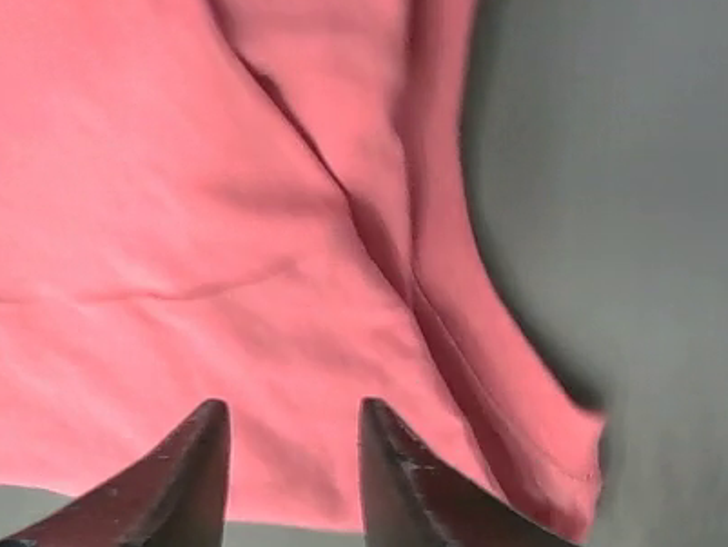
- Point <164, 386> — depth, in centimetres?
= 22.7
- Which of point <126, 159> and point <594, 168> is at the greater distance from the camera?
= point <126, 159>
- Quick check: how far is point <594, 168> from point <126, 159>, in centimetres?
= 12.6
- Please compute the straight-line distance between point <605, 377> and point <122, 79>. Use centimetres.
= 15.1
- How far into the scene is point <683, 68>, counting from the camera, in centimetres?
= 15.6
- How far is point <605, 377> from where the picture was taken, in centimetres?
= 19.1
